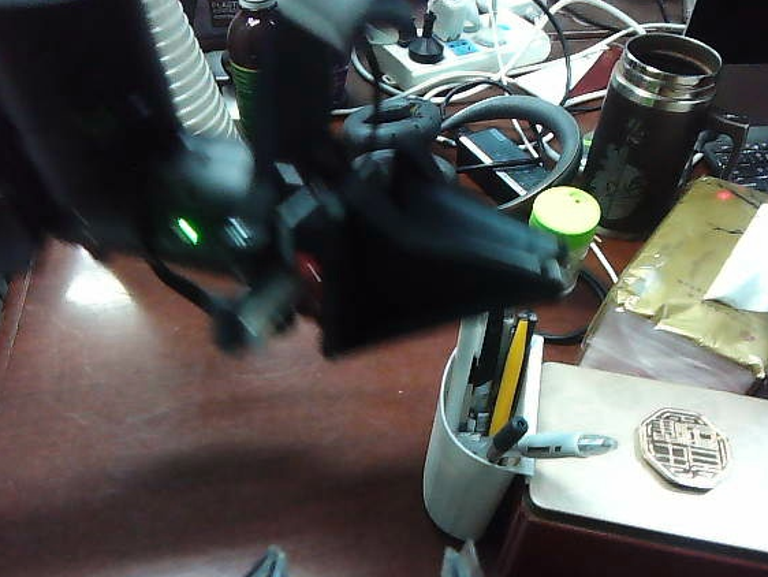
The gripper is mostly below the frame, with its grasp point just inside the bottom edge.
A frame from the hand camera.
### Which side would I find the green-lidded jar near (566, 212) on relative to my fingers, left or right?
right

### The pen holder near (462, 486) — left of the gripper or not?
no

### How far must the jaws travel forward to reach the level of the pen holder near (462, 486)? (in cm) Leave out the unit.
17

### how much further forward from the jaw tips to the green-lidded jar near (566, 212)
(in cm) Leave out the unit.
38

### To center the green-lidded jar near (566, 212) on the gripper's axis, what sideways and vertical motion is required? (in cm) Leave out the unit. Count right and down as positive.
[11, 9]

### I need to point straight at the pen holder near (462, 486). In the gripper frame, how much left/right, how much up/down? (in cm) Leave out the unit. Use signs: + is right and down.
[3, 16]

